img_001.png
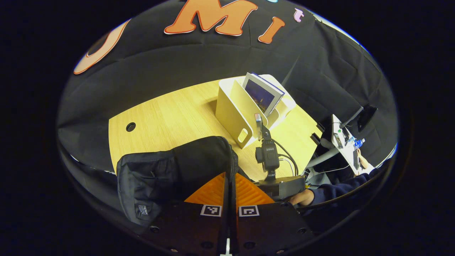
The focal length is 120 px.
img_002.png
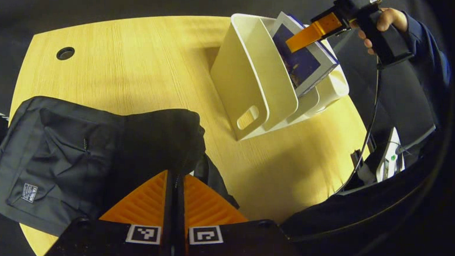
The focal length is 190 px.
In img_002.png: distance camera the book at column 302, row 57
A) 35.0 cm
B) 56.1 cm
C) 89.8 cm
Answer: A
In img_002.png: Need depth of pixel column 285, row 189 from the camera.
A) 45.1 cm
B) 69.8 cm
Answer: A
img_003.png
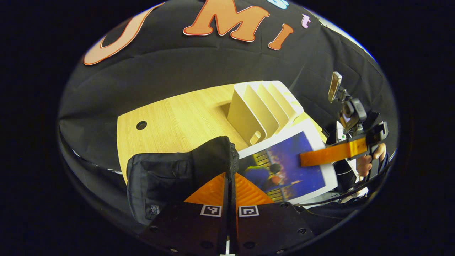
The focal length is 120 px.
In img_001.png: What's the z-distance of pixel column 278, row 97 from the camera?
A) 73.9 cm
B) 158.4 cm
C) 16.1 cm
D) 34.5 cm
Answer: D
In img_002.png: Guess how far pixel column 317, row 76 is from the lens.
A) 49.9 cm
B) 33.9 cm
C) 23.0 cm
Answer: B
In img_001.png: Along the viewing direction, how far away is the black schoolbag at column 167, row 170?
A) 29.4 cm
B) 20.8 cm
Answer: A
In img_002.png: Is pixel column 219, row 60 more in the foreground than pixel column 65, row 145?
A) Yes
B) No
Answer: B
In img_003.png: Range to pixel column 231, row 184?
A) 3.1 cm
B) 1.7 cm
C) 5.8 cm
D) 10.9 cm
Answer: D
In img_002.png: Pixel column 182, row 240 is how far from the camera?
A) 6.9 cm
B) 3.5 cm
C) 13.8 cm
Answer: A
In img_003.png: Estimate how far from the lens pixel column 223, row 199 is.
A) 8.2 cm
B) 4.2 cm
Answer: A
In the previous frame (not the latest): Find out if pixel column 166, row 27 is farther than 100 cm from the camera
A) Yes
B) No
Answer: B
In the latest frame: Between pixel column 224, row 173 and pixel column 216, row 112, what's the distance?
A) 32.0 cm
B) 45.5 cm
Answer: B
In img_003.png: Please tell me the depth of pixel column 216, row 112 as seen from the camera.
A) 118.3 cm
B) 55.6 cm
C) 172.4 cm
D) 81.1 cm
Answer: B
